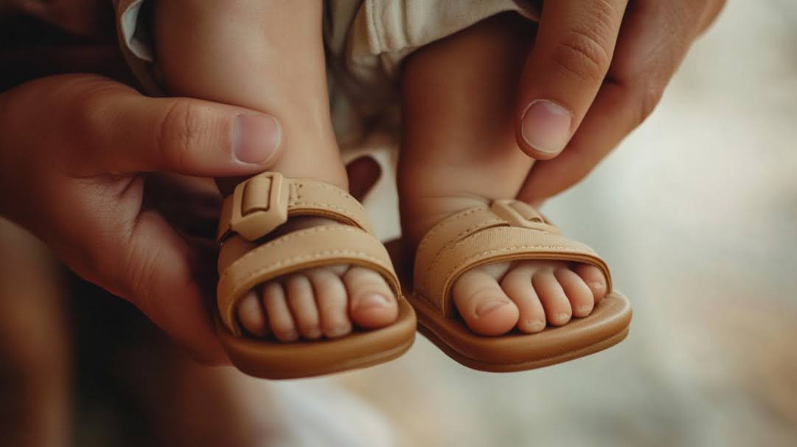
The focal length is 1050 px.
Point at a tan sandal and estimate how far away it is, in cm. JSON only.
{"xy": [503, 245], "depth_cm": 29.3}
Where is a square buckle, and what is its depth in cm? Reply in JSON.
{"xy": [259, 206], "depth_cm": 27.6}
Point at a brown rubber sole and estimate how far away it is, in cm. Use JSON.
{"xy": [523, 344], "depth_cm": 27.7}
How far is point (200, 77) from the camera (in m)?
0.296
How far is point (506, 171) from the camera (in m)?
0.332
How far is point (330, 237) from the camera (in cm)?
27.5
